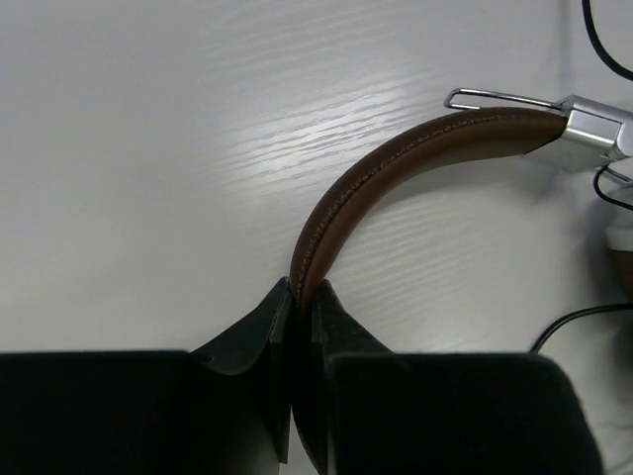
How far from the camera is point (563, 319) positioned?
0.519 feet

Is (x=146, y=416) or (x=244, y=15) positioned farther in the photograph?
(x=244, y=15)

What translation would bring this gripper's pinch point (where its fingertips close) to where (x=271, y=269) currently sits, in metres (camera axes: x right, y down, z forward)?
(-0.013, -0.006, 0.003)

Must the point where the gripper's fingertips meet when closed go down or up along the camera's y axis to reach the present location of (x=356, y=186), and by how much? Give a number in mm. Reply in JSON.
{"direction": "up", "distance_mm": 34}

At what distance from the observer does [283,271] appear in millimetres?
153

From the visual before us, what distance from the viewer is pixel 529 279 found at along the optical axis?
0.517 feet

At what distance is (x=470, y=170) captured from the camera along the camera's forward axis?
6.14 inches

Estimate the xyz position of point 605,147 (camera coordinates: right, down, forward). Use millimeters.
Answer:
(91, -30, 121)

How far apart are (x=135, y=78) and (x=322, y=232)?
0.321 ft

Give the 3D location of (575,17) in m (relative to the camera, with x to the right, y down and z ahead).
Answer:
(0.105, -0.092, 0.157)

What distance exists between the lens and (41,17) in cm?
14.7

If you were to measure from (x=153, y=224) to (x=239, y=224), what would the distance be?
0.033m

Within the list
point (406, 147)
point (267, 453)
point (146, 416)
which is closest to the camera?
point (146, 416)

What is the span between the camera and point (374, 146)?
15.4 centimetres

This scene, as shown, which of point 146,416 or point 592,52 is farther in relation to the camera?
point 592,52

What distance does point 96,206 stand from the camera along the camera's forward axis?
0.149 metres

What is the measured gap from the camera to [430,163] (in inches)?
5.12

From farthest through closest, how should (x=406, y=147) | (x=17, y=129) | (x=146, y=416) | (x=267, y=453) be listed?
1. (x=17, y=129)
2. (x=406, y=147)
3. (x=267, y=453)
4. (x=146, y=416)

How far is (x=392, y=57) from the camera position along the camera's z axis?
0.154 metres

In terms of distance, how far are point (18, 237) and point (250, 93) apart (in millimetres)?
106

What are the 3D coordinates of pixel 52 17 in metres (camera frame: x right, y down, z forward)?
(-0.102, -0.087, 0.147)

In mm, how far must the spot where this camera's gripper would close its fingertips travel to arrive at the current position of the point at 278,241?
20

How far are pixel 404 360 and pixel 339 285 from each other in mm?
120

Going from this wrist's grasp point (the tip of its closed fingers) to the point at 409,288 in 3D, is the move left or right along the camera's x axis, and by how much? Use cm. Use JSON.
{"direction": "right", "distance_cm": 4.2}

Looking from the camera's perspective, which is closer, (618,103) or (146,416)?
(146,416)

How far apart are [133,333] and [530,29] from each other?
7.92 inches

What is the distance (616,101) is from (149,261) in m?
0.200
